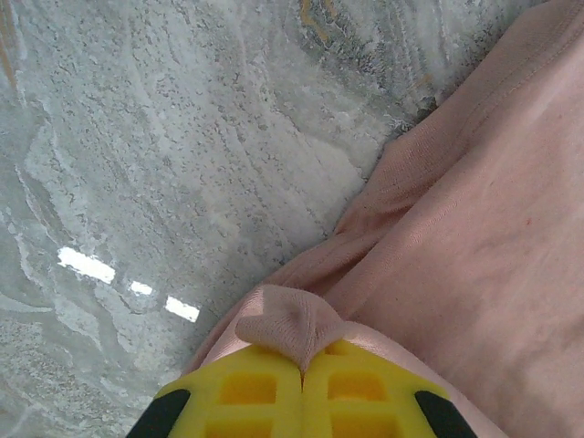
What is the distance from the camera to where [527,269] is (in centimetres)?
20.4

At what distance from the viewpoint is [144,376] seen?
180 mm

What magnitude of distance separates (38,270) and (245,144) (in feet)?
0.345

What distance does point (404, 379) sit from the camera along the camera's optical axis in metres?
0.067

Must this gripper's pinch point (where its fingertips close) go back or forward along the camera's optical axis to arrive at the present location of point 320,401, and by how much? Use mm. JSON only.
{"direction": "back", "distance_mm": 32}

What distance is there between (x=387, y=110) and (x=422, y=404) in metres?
0.134

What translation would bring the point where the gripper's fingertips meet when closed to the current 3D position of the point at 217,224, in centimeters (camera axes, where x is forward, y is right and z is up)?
(7.1, -3.7, 3.3)

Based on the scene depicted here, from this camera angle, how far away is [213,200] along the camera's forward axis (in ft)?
0.526

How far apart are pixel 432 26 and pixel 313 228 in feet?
0.346

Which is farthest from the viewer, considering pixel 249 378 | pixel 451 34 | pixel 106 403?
pixel 106 403

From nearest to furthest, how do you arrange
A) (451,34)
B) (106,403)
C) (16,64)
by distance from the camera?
1. (16,64)
2. (451,34)
3. (106,403)

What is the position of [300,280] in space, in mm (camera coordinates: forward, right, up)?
(171, 2, -29)

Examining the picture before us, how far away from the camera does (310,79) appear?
0.503ft

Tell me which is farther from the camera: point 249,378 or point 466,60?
point 466,60

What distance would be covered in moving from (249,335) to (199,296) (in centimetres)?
10.2

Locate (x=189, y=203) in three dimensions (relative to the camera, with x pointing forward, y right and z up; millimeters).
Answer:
(158, -47, 7)

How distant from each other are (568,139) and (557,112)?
0.66 inches

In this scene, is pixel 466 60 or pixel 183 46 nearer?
pixel 183 46

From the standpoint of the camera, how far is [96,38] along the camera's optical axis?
0.132 m

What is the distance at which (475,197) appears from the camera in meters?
0.175

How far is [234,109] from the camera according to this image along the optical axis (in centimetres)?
15.0

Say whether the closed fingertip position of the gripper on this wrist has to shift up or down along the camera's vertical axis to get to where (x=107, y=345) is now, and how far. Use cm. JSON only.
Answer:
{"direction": "down", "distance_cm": 2.5}

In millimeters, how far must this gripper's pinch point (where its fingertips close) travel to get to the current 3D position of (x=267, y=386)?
23

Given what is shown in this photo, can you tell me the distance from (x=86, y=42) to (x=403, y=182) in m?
0.141

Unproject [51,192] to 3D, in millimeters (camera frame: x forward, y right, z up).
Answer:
(145, -100, 11)

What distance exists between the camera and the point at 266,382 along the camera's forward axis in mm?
71

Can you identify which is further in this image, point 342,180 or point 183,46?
point 342,180
